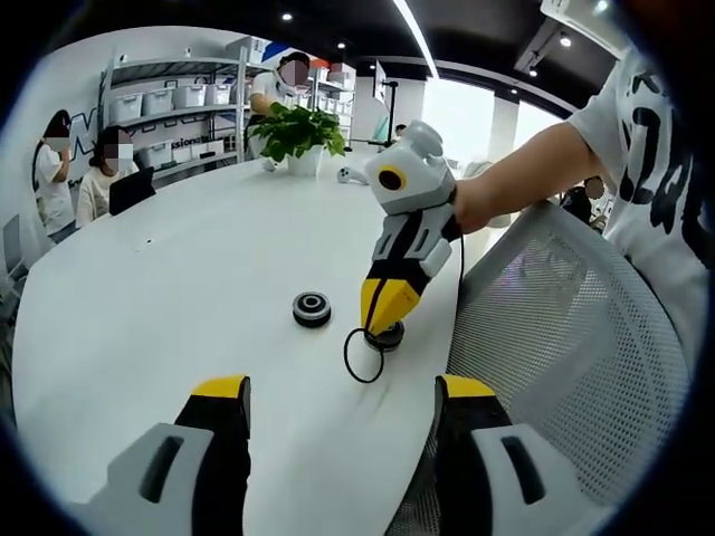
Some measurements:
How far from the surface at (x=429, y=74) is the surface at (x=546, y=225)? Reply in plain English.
I'd say 565.2cm.
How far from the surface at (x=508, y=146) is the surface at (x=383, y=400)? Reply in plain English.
I'd say 564.2cm.
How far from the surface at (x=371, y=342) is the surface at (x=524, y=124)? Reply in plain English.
I'd say 578.9cm.
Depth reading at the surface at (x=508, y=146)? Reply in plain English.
Maybe 376.3cm.
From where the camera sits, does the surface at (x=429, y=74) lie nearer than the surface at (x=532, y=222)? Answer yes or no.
no
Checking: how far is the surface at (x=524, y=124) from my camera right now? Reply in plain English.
Around 332.4cm.
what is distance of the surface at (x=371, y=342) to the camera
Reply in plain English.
It's about 23.5cm away.
